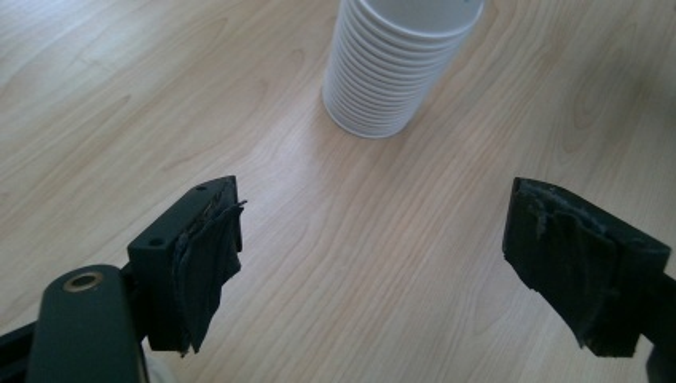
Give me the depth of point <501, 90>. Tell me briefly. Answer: Point <501, 90> lies at roughly 298 millimetres from the camera.
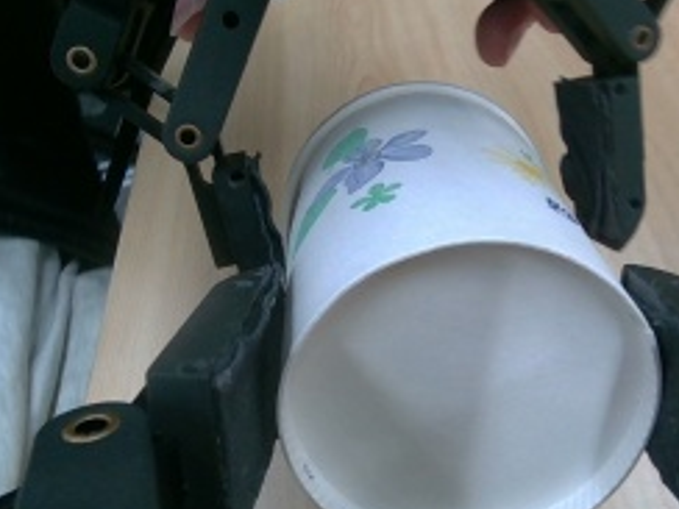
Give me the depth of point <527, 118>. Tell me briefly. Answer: Point <527, 118> lies at roughly 289 millimetres from the camera.
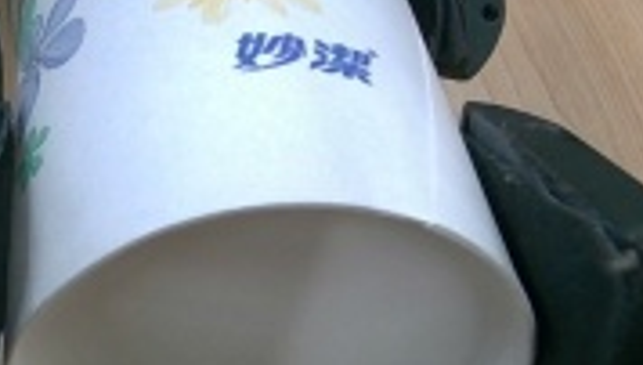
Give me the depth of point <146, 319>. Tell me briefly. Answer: Point <146, 319> lies at roughly 74 millimetres from the camera.
